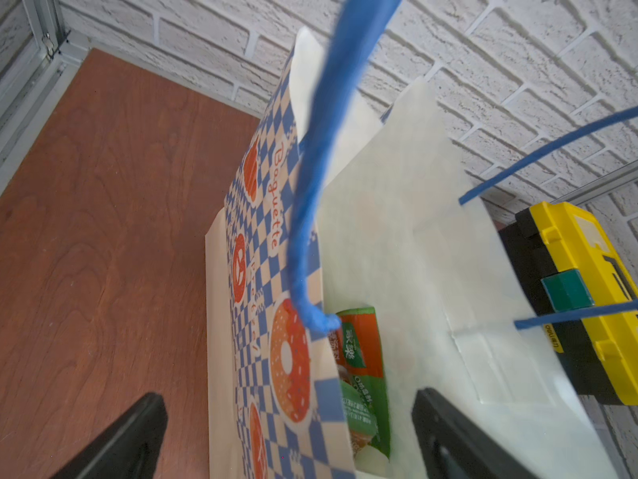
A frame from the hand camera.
Q1. Checking: how far is the spot at pixel (268, 326) from my camera right now?
A1. 13.5 centimeters

Q2. Please report the distance between the lens and the spot at pixel (146, 177).
A2. 34.7 centimeters

Q3. Now find how far the bagged packet at (364, 373) is from the spot at pixel (70, 194).
A3. 38.5 centimeters

Q4. Work out which of the spot at pixel (70, 194) and the spot at pixel (467, 234) is closer to the camera.
A4. the spot at pixel (467, 234)

Q5. Compute the depth of the bagged packet at (364, 373) in camera coordinates.
A5. 27.1 centimeters

Q6. Q: distance between the spot at pixel (146, 177) and the spot at pixel (566, 184)?
A6. 97.9 centimeters

Q7. Which one is deeper in the image, the spot at pixel (77, 234) or the spot at pixel (566, 184)?
A7. the spot at pixel (566, 184)

